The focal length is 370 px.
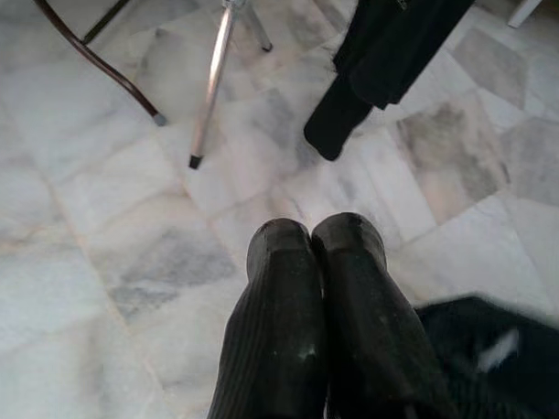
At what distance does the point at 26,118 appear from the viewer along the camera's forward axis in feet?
2.830

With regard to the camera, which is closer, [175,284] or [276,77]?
[175,284]

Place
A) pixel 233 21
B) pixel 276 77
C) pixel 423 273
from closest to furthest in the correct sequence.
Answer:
pixel 233 21, pixel 423 273, pixel 276 77

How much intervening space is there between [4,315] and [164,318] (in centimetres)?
28.7

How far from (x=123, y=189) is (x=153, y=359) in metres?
0.369

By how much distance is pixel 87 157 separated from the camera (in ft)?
2.783

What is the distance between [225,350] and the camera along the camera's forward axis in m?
0.065

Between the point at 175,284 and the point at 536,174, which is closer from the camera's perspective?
the point at 175,284

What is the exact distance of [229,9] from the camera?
2.283 ft

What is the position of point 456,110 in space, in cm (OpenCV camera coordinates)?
(52.5, -29.3, 107.9)

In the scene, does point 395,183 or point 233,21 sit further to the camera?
point 395,183

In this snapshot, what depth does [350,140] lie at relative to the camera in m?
0.974

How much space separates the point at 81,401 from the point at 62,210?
0.381 metres

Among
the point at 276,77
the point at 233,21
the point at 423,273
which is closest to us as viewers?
the point at 233,21

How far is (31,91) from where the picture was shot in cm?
88.6

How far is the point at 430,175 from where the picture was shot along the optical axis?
38.10 inches

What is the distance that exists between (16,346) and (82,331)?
0.356ft

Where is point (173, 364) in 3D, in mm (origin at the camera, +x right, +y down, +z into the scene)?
(-200, 293, 698)

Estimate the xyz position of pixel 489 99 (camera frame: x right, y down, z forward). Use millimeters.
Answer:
(645, -339, 1121)

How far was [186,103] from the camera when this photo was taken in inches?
36.81

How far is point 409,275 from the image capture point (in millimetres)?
846

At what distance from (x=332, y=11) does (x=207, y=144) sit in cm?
65.0

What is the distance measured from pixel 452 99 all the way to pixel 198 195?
0.803m
